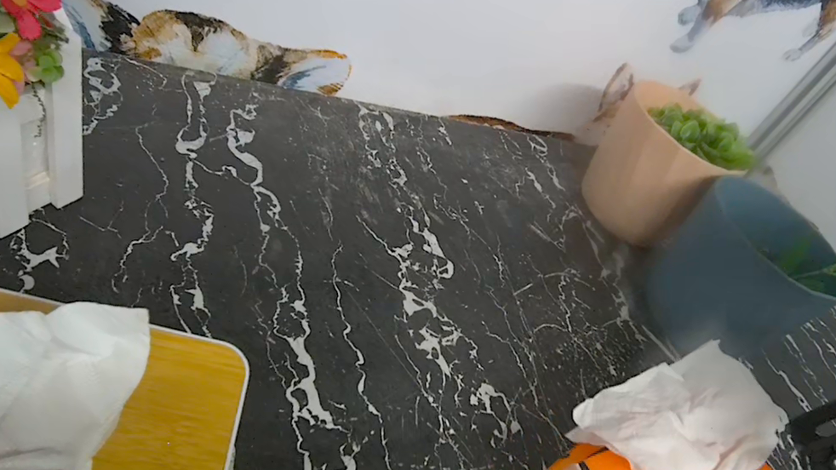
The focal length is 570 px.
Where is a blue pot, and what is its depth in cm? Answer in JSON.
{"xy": [723, 292], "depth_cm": 47.9}
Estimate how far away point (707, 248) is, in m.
0.486
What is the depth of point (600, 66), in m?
0.685
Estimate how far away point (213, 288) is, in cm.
37.1
